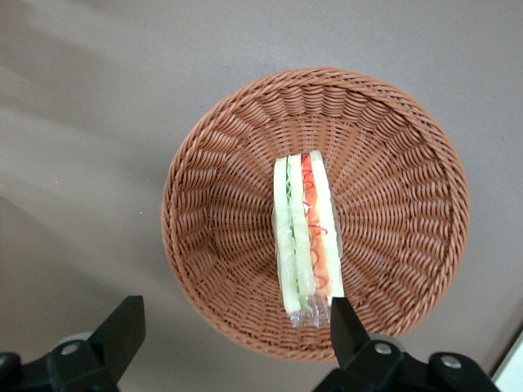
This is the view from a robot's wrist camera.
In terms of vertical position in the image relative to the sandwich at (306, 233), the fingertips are further down.
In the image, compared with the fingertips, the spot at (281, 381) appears lower.
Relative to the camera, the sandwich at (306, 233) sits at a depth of 27cm.
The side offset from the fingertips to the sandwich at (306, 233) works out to 5cm to the right.
